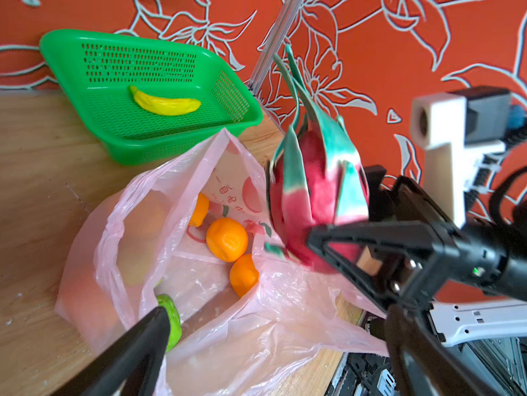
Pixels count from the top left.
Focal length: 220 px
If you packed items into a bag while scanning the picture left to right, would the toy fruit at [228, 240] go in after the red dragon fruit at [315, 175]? No.
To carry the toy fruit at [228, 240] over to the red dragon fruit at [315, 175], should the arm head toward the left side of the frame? No.
